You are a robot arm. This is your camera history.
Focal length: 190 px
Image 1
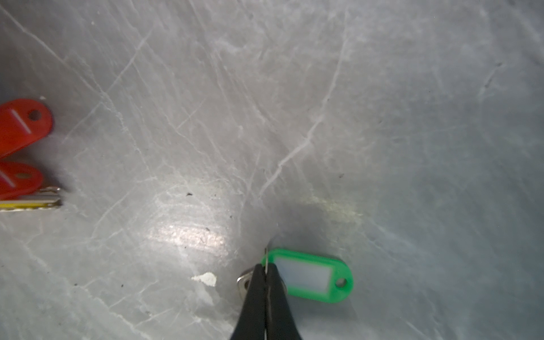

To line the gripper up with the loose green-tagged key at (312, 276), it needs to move 25 mm right.
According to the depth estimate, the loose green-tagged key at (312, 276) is 99 mm from the camera.
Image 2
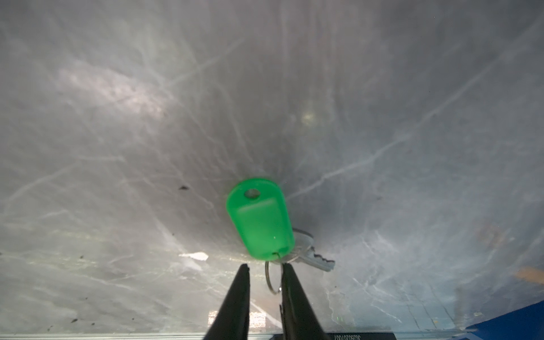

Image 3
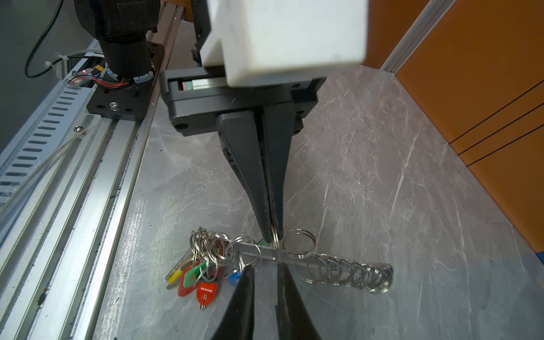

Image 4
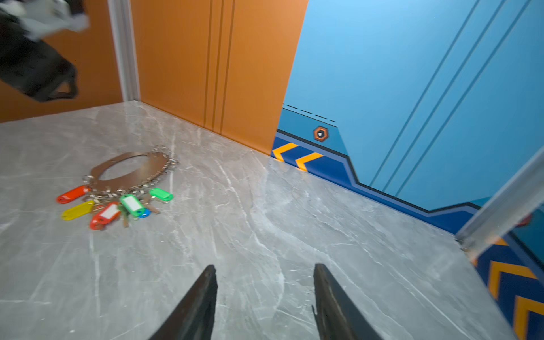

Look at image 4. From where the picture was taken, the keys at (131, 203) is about 343 mm away.
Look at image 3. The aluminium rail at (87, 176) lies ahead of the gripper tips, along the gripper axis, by 139 mm.
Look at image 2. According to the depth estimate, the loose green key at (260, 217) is 76 mm from the camera.
